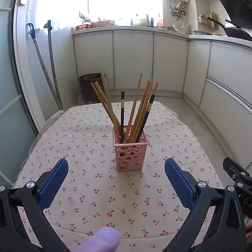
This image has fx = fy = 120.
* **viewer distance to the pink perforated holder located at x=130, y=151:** 254 millimetres.
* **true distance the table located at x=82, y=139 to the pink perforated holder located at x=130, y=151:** 210 millimetres.
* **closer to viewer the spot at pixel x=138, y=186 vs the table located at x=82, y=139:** The spot at pixel x=138, y=186.
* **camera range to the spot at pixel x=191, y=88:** 1082 millimetres.
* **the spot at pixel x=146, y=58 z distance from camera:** 1061 millimetres.
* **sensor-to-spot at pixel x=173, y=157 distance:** 335 millimetres.
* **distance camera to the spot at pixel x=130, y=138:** 291 millimetres.
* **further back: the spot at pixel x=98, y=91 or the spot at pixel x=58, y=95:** The spot at pixel x=58, y=95.
